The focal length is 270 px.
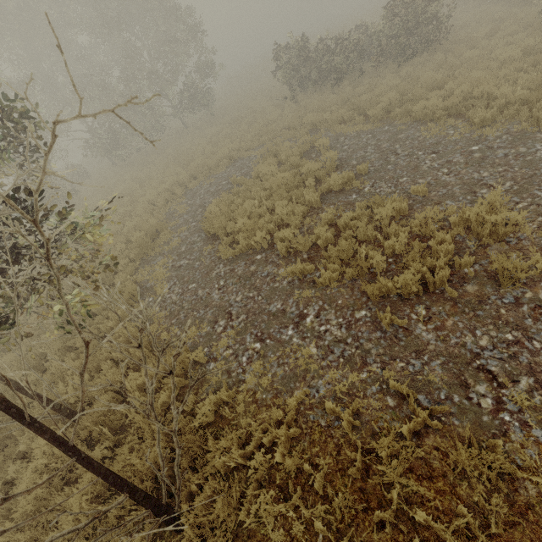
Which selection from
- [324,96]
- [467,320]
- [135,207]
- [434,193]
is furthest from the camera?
[324,96]

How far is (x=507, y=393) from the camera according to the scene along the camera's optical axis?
356 cm

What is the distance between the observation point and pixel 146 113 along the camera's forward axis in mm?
21469

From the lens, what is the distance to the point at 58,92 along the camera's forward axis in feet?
73.7

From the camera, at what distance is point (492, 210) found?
223 inches

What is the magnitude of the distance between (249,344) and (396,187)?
20.2ft

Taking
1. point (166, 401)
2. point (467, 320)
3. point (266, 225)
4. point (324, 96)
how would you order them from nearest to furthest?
1. point (467, 320)
2. point (166, 401)
3. point (266, 225)
4. point (324, 96)

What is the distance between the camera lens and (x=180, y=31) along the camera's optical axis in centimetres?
2173

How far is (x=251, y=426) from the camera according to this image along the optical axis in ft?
15.0

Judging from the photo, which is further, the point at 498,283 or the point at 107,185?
the point at 107,185

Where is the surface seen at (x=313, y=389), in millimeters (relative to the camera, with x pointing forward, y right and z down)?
(4648, 734, 2026)

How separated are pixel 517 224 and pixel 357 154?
6217 mm

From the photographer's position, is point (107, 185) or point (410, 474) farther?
point (107, 185)

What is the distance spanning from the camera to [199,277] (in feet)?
27.3

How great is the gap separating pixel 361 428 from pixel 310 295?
2.83 meters

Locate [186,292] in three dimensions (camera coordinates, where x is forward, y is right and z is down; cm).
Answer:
(800, -249, 64)

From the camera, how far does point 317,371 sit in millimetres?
4848

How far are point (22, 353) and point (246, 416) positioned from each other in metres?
3.35

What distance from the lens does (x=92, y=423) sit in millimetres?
5145

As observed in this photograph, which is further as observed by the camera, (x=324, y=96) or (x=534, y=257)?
(x=324, y=96)

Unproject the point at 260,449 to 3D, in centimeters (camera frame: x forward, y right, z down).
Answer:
(428, -17, 282)

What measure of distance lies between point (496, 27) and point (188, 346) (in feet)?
70.0
